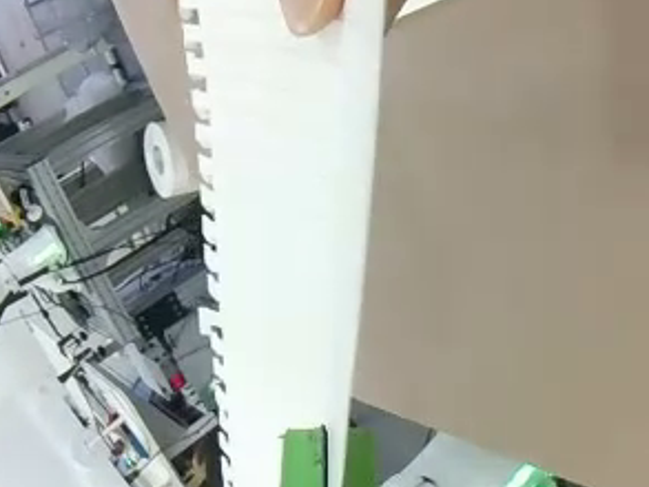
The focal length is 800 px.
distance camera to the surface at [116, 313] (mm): 2367
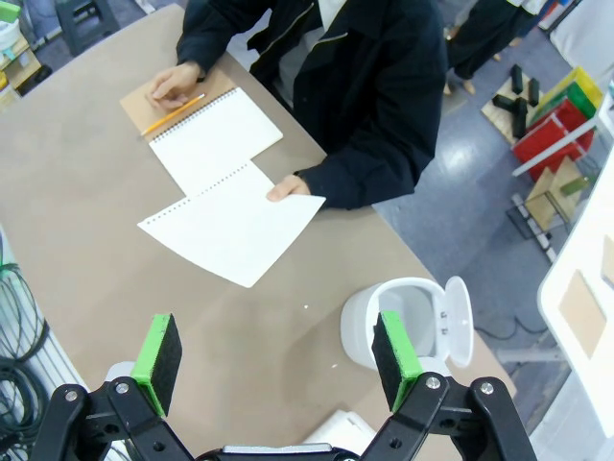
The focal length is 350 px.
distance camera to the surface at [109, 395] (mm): 83
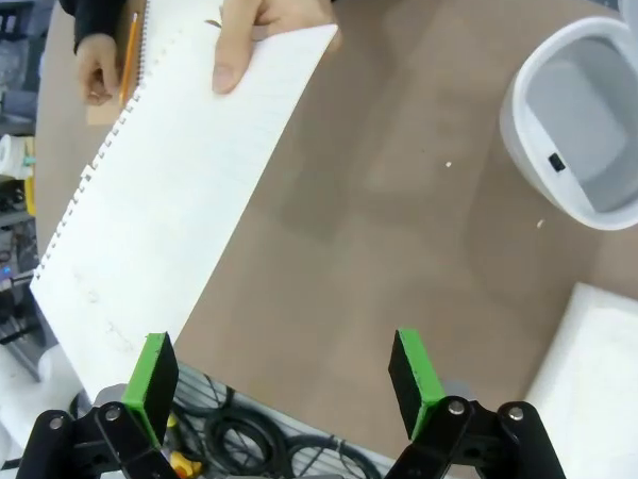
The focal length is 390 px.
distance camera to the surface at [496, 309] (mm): 375
